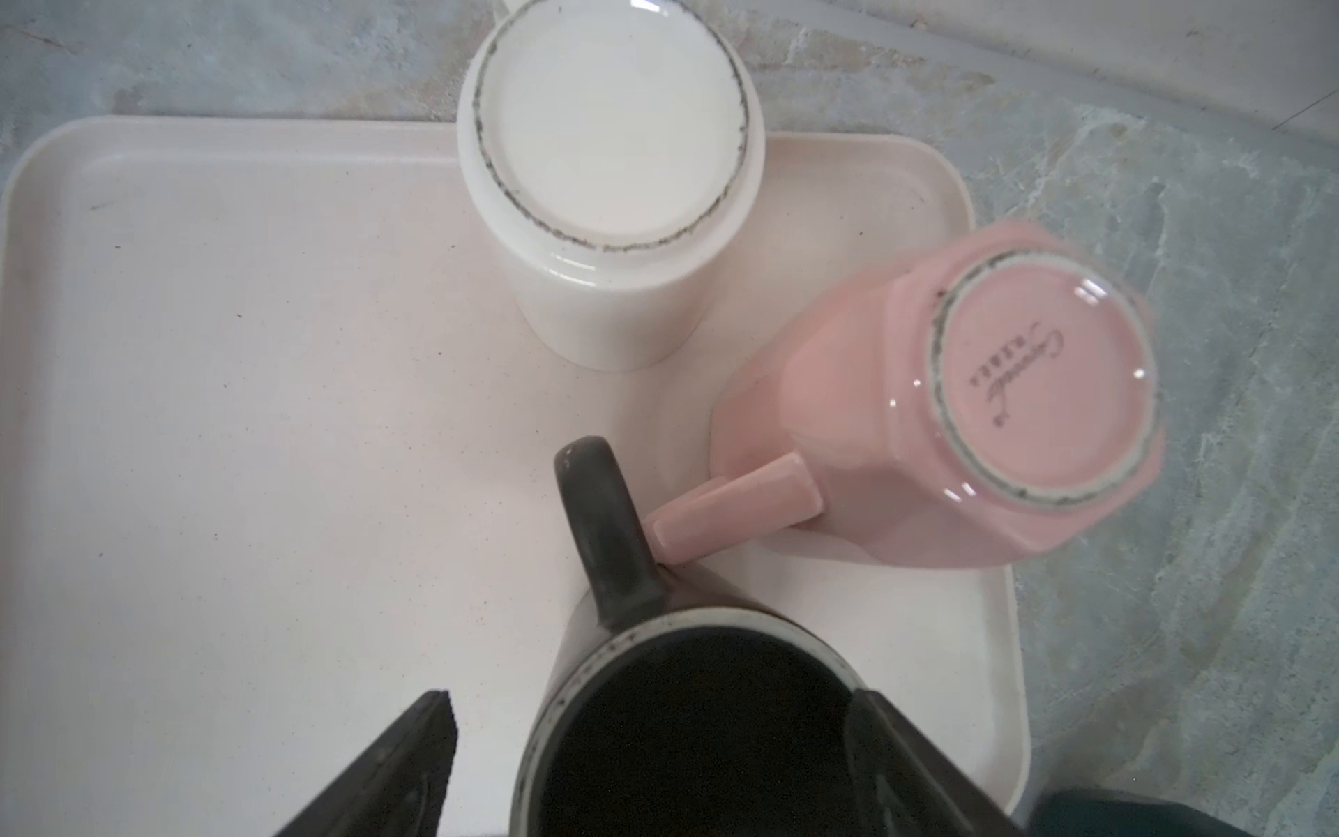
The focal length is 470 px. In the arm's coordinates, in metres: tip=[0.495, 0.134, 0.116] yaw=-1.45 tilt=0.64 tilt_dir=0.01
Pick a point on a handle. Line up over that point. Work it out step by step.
Handle: pixel (727, 513)
Going straight down, the gripper lands at: (631, 620)
Error right in the image ≈ 0.020 m
Error up in the image ≈ 0.038 m
Image right, in the arm's axes = (cos(yaw), sin(yaw)) = (cos(-1.45), sin(-1.45)) = (0.121, -0.993)
Image up, in the arm's axes = (-sin(yaw), cos(yaw)) = (0.993, 0.121)
Move = error right * image right + error up * image up = 0.020 * (0.121, -0.993) + 0.038 * (0.993, 0.121) = (0.040, -0.015) m
New position = tip + move = (0.495, 0.134) + (0.040, -0.015) = (0.535, 0.119) m
Distance to move = sqrt(0.040^2 + (-0.015)^2) = 0.043 m
Already lined up (within 0.02 m)? 0.043 >= 0.02, so no
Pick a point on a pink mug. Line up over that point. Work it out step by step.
Pink mug: pixel (941, 423)
Going straight down, the gripper lands at: (631, 620)
Error right in the image ≈ 0.052 m
Error up in the image ≈ 0.052 m
Image right, in the arm's axes = (cos(yaw), sin(yaw)) = (cos(-1.45), sin(-1.45)) = (0.121, -0.993)
Image up, in the arm's axes = (-sin(yaw), cos(yaw)) = (0.993, 0.121)
Move = error right * image right + error up * image up = 0.052 * (0.121, -0.993) + 0.052 * (0.993, 0.121) = (0.058, -0.045) m
New position = tip + move = (0.495, 0.134) + (0.058, -0.045) = (0.553, 0.089) m
Distance to move = sqrt(0.058^2 + (-0.045)^2) = 0.073 m
Already lined up (within 0.02 m)? 0.073 >= 0.02, so no
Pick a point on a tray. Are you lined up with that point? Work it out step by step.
Tray: pixel (290, 408)
Going straight down, the gripper lands at: (631, 620)
Error right in the image ≈ -0.142 m
Error up in the image ≈ 0.080 m
Image right, in the arm's axes = (cos(yaw), sin(yaw)) = (cos(-1.45), sin(-1.45)) = (0.121, -0.993)
Image up, in the arm's axes = (-sin(yaw), cos(yaw)) = (0.993, 0.121)
Move = error right * image right + error up * image up = -0.142 * (0.121, -0.993) + 0.080 * (0.993, 0.121) = (0.062, 0.151) m
New position = tip + move = (0.495, 0.134) + (0.062, 0.151) = (0.557, 0.285) m
Distance to move = sqrt(0.062^2 + 0.151^2) = 0.163 m
Lined up (within 0.02 m)? 0.163 >= 0.02, so no
